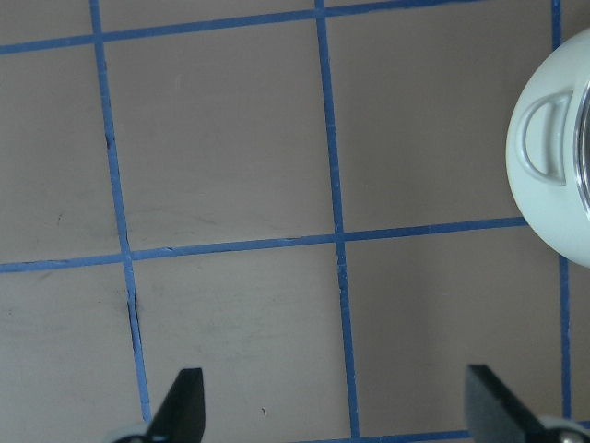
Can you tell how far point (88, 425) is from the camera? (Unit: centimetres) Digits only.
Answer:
50.1
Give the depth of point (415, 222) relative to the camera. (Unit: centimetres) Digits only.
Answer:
46.4
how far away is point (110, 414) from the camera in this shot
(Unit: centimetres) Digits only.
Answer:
49.9
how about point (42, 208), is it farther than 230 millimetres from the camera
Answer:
Yes.
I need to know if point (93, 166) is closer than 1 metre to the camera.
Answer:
Yes.
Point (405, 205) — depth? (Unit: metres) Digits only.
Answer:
0.463
